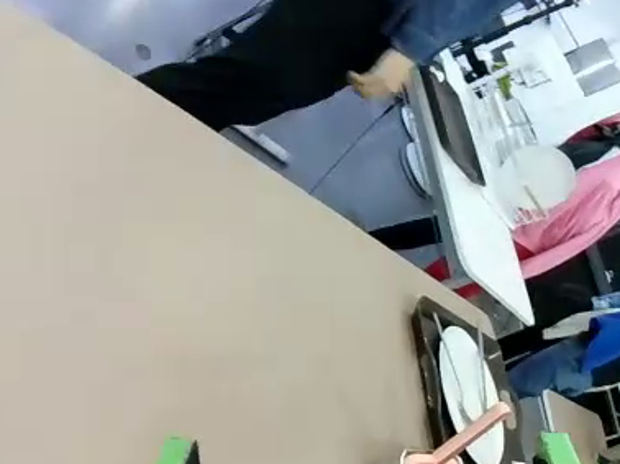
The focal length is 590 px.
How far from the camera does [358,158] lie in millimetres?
3213

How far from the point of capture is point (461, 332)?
1020 millimetres

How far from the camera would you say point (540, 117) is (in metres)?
4.58

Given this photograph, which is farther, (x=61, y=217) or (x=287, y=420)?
(x=287, y=420)

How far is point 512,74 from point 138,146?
14.014 feet

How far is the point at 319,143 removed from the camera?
2875 mm

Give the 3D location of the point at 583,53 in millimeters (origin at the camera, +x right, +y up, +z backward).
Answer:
(2382, 1637, -4753)

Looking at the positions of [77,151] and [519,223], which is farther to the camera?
[519,223]

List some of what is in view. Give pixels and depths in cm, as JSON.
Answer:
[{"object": "table", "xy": [84, 294], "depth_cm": 43.0}, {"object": "tray", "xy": [427, 350], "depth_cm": 87.7}]

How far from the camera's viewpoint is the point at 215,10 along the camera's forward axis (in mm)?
2340

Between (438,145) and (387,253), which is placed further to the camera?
(438,145)

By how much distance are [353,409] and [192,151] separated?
0.34 m

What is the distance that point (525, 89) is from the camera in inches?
169.69

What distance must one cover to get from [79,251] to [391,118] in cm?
354.1

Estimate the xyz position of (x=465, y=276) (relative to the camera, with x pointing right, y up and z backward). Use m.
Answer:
(0.354, -0.099, -1.327)

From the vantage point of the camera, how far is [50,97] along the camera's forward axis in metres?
0.47

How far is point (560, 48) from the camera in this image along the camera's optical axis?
470.5 centimetres

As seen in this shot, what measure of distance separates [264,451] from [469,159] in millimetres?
1244
